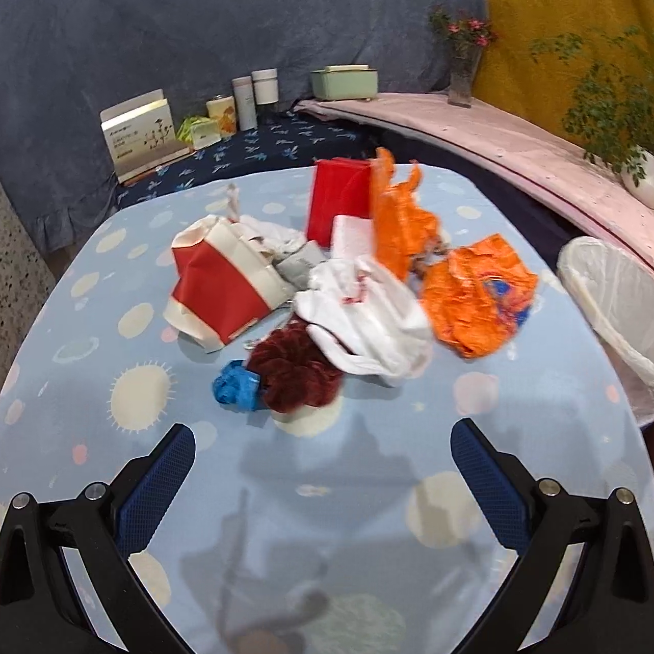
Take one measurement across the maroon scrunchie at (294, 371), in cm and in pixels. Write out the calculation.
True size ≈ 5.6 cm
Opposite edges: (266, 338), (317, 406)
Apparent size = √((317 − 266)² + (406 − 338)²) = 85 px
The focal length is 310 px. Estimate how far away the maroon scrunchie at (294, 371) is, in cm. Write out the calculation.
Depth = focal length × true size / apparent size = 310 × 5.6 / 85 = 20.4 cm
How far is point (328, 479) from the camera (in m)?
0.17
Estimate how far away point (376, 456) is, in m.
0.18
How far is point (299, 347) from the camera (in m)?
0.21
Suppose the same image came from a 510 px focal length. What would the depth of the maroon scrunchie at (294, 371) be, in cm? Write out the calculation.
Depth = focal length × true size / apparent size = 510 × 5.6 / 85 = 33.6 cm
